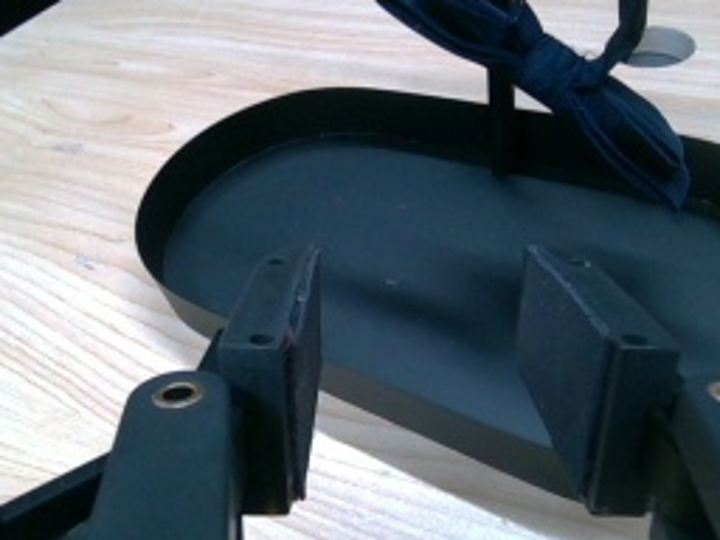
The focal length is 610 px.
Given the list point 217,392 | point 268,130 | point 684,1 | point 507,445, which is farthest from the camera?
point 684,1

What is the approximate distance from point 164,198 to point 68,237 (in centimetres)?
6.7

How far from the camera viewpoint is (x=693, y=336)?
0.718 feet

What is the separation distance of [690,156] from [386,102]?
14.6 cm

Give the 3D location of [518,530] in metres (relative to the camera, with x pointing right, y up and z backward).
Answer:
(0.049, -0.080, -0.187)

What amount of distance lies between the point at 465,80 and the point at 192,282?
8.03 inches

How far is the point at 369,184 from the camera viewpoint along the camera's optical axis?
1.022 feet

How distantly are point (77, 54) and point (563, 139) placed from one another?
0.417 meters

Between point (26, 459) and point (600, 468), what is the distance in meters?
0.233

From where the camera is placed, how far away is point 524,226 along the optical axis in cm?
27.1

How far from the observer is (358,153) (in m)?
0.330

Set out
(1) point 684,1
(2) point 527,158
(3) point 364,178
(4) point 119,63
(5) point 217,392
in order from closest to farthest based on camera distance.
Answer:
1. (5) point 217,392
2. (2) point 527,158
3. (3) point 364,178
4. (1) point 684,1
5. (4) point 119,63

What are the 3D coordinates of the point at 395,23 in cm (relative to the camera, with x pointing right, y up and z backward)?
(2.5, 17.7, -43.8)

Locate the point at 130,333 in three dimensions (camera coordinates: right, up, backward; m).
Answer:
(-0.103, -0.028, -0.275)

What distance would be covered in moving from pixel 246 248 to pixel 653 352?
0.802 feet

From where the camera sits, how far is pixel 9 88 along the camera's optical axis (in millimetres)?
486

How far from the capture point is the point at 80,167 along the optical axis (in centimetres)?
38.3

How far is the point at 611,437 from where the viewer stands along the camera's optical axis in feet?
0.250

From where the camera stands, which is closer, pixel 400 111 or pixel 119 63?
pixel 400 111

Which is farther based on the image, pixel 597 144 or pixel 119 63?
pixel 119 63

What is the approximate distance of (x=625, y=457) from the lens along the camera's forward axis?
0.253ft

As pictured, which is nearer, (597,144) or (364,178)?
(597,144)

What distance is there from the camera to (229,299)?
27.6 centimetres
